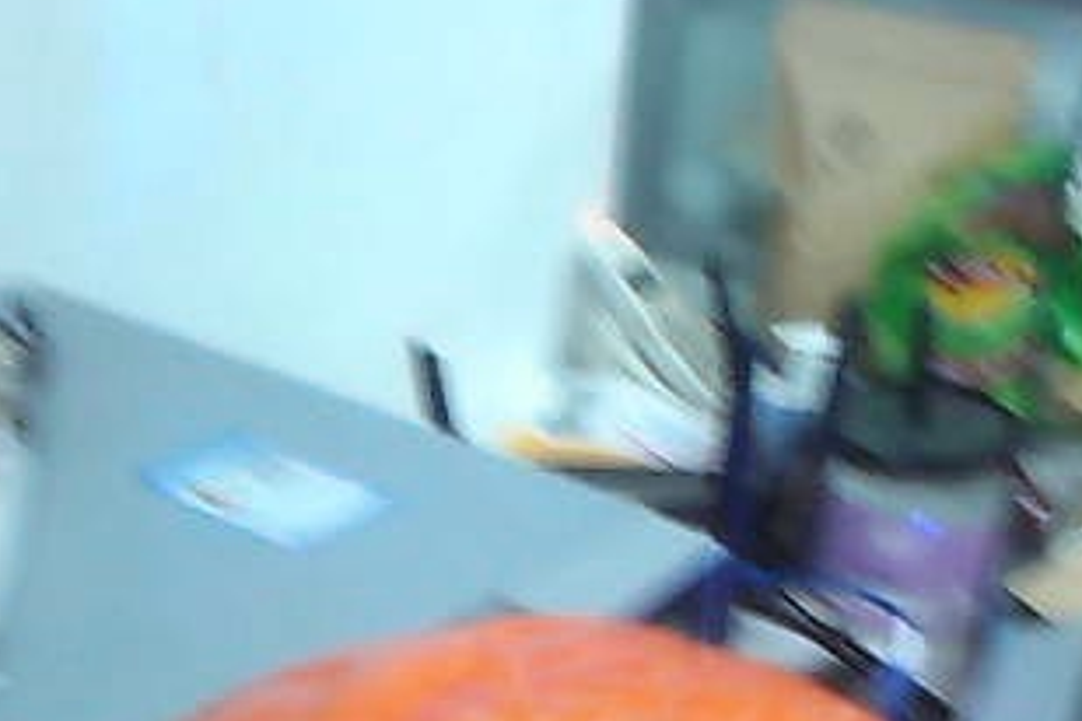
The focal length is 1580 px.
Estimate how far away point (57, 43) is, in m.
0.732
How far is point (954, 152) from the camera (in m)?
1.091
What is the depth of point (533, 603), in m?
0.448
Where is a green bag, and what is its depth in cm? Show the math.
Pixel: (982, 274)
Edge pixels: (942, 185), (1040, 421)
Size in pixels = sqrt((1040 - 942)**2 + (421 - 185)**2) = 256 px
Real size ~ 17.2 cm
Distance from the camera = focal length * real size / size in pixels = 1580 * 17.2 / 256 = 106.2 cm
